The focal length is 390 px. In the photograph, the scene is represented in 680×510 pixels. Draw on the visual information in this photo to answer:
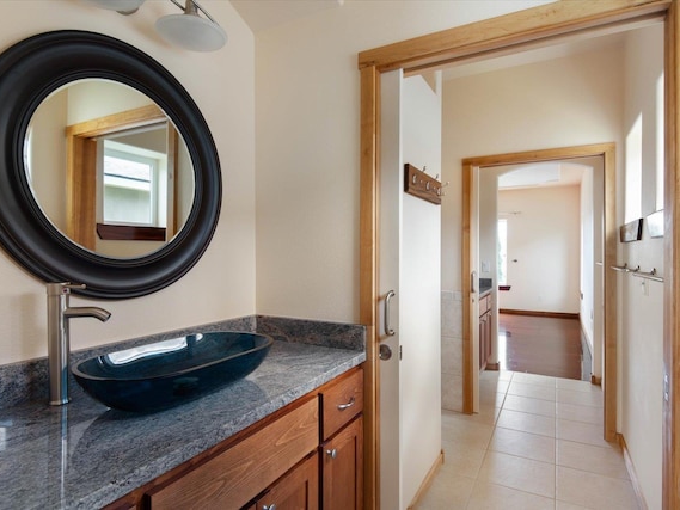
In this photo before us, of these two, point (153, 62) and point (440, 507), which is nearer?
point (153, 62)

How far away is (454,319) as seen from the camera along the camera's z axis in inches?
127

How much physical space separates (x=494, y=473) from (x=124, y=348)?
2.15m

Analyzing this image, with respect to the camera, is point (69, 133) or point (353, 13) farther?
point (353, 13)

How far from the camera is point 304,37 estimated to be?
179 centimetres

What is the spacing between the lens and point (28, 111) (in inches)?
42.8

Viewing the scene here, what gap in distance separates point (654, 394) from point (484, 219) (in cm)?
297

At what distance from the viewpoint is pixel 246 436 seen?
1029mm

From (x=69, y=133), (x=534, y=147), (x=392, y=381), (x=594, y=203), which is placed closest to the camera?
(x=69, y=133)

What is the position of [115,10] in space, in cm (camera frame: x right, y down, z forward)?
(-70, -76, 119)

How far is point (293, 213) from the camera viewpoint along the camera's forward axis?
5.93ft

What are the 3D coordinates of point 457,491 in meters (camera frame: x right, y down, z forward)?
(0.64, 1.30, 2.13)

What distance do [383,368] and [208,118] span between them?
131 cm

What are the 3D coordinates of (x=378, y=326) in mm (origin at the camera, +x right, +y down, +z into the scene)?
(161, 304, 1639)

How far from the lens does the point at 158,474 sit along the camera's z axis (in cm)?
80

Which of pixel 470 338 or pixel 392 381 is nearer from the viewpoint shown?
pixel 392 381

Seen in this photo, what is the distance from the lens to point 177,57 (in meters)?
1.54

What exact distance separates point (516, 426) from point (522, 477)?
0.69 metres

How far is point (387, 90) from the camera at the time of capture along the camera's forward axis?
1.61m

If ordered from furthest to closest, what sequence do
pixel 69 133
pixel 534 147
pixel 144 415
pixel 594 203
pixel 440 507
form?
pixel 594 203 → pixel 534 147 → pixel 440 507 → pixel 69 133 → pixel 144 415

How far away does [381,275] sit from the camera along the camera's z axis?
163 cm

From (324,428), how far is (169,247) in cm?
88

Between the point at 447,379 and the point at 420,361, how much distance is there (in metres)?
1.41
